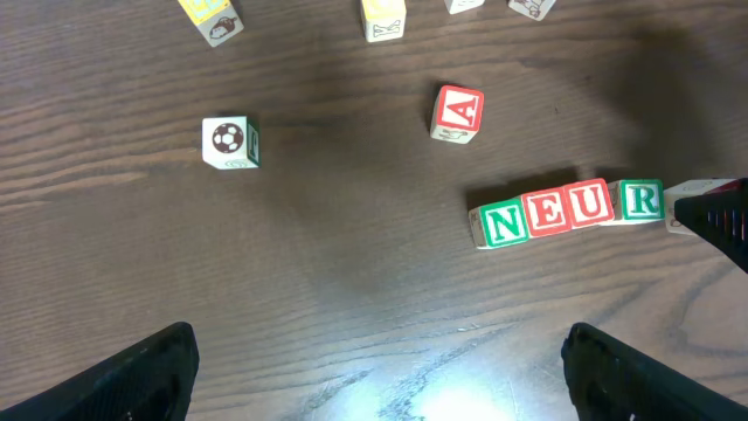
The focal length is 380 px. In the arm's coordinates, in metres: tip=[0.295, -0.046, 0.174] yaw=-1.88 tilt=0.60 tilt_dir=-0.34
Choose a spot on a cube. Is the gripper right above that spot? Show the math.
Cube: at (458, 109)
Going straight down, the gripper lands at: (369, 295)
Error right in the picture ≈ 0.060 m
Error up in the picture ≈ 0.127 m
Picture right, in the arm's axes = (cos(yaw), sin(yaw)) = (cos(-1.88), sin(-1.88)) = (-0.304, -0.953)
Picture up, in the arm's axes = (-sin(yaw), cos(yaw)) = (0.953, -0.304)
Move = error right × picture right + error up × picture up = 0.060 × (-0.304, -0.953) + 0.127 × (0.953, -0.304) = (0.103, -0.096) m
Goal = tip + move = (0.295, -0.046) + (0.103, -0.096) = (0.398, -0.142) m
Distance to move = √(0.103² + (-0.096)²) = 0.141 m
Lined up (within 0.02 m)? 0.141 ≥ 0.02, so no
